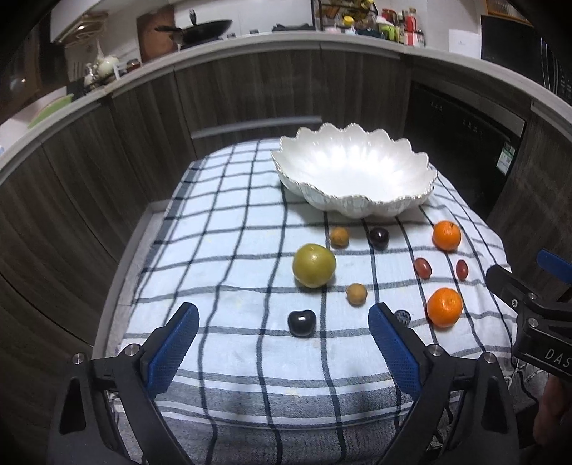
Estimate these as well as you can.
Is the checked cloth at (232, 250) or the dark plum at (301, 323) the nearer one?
The dark plum, it seems.
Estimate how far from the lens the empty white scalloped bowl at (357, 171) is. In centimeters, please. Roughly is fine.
About 40 centimeters from the camera.
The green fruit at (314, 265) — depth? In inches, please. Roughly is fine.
It's about 9 inches away.
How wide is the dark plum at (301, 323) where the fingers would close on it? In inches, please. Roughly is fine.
Probably around 1 inch.
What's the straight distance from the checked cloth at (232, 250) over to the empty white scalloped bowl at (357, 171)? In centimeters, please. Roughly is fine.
Close to 28 centimeters.
